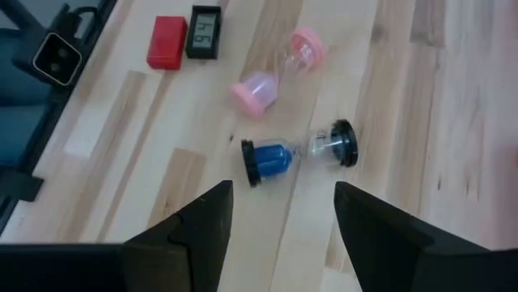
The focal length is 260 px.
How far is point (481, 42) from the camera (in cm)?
29.6
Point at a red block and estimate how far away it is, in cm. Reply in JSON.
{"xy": [170, 31], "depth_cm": 29.9}
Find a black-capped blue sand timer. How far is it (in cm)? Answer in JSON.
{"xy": [328, 146], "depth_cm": 23.5}
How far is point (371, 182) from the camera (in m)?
0.26
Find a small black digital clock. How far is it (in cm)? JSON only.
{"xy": [205, 17], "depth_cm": 30.7}
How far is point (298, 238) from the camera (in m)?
0.25
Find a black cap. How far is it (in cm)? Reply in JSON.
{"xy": [247, 144], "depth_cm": 23.9}
